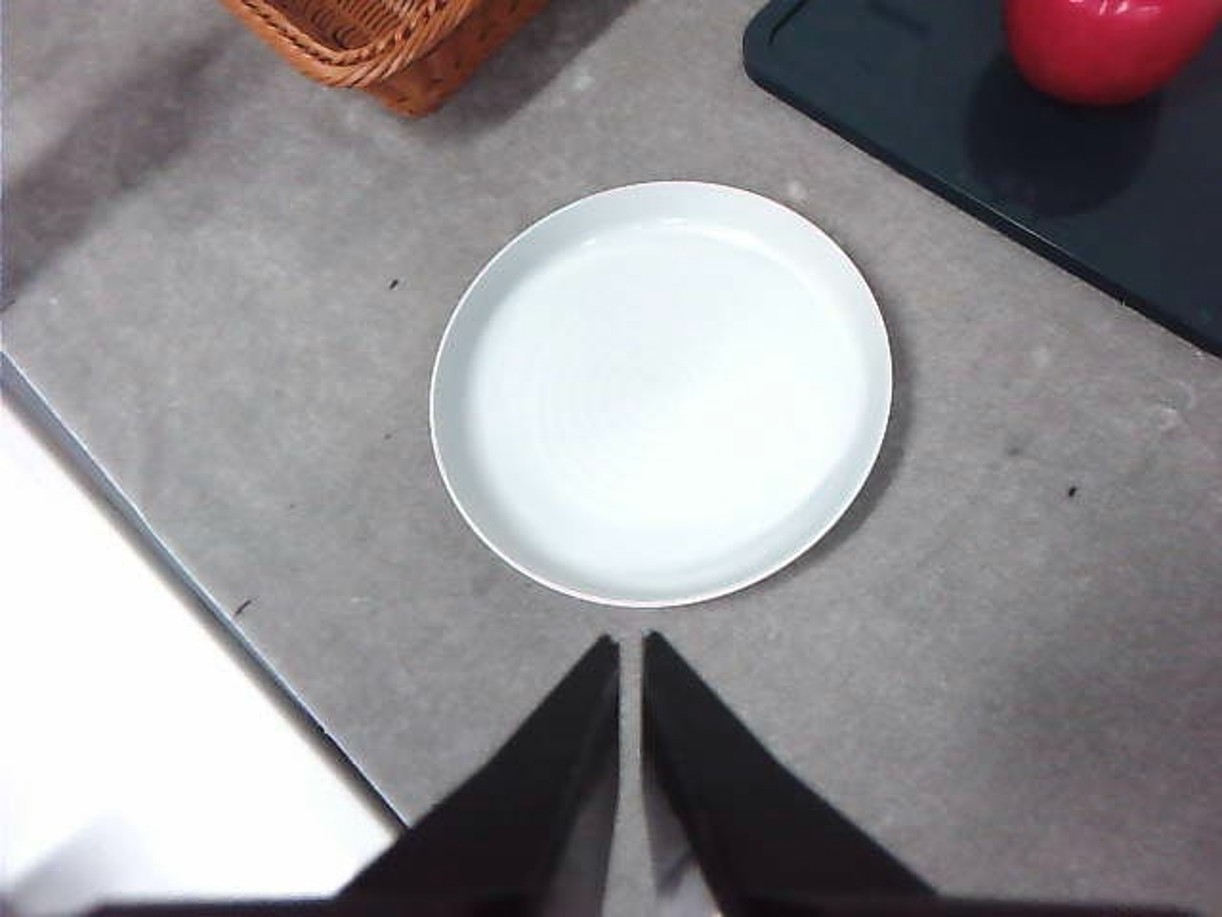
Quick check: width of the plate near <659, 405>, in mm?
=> Looks like 185 millimeters.
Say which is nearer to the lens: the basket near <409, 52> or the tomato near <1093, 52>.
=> Going with the tomato.
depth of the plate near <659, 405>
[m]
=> 0.356 meters.
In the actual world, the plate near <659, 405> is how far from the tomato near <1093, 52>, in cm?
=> They're about 21.0 centimeters apart.
